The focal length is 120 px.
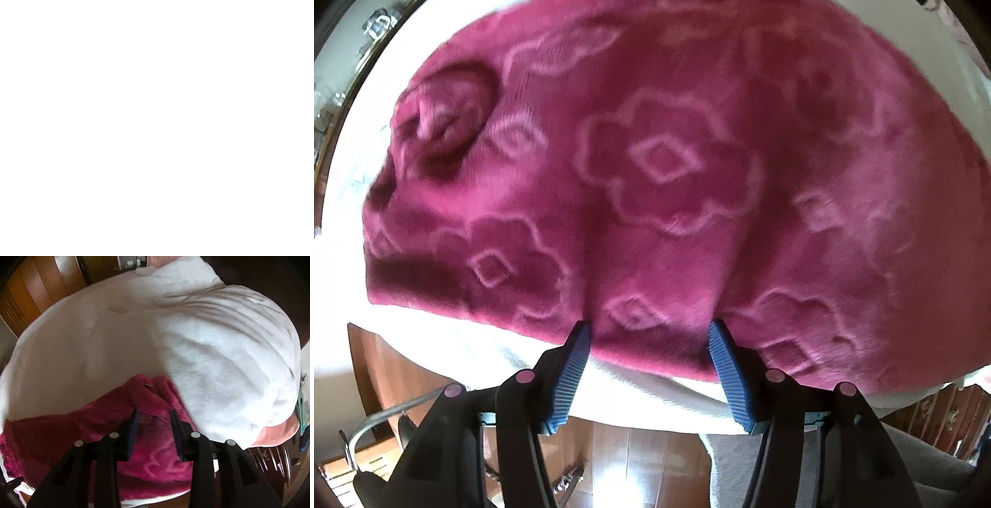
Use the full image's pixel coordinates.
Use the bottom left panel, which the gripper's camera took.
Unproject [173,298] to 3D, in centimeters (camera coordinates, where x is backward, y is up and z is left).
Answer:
(-33.8, 30.2, -6.6)

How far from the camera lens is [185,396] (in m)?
0.156

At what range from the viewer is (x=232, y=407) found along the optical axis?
0.150 meters

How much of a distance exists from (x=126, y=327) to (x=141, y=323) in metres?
0.035

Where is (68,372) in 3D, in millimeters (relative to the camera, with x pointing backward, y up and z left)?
(-267, 31, 238)

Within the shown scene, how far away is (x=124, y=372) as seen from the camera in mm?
198

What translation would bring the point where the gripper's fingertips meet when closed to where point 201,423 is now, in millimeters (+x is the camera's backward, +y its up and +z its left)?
(-16, -16, -62)

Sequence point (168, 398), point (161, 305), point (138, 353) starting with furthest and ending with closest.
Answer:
point (161, 305)
point (138, 353)
point (168, 398)

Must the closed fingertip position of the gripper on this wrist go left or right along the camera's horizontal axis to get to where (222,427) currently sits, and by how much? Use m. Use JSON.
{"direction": "right", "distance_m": 0.098}

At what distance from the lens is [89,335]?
0.989 ft

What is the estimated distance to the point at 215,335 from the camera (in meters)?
0.176

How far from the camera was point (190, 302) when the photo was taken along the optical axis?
274 millimetres

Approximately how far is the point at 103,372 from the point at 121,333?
0.090 metres

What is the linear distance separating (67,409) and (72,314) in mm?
401

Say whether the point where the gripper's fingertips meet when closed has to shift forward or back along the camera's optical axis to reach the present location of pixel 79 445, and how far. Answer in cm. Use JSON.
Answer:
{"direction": "back", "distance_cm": 6.4}

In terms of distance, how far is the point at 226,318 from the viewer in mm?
189

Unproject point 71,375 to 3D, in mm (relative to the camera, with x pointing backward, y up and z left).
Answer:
(-263, 22, 220)

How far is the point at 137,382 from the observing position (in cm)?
14.3

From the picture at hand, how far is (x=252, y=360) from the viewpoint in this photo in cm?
15.6

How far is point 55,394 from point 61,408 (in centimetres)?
5.2

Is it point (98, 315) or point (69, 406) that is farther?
point (98, 315)

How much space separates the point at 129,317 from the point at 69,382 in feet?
0.732

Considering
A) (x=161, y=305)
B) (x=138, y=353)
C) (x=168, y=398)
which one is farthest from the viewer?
(x=161, y=305)

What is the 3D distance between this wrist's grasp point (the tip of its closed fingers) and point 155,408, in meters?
0.010

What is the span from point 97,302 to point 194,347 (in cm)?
43.9

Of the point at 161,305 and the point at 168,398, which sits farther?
the point at 161,305

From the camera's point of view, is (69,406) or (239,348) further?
(69,406)
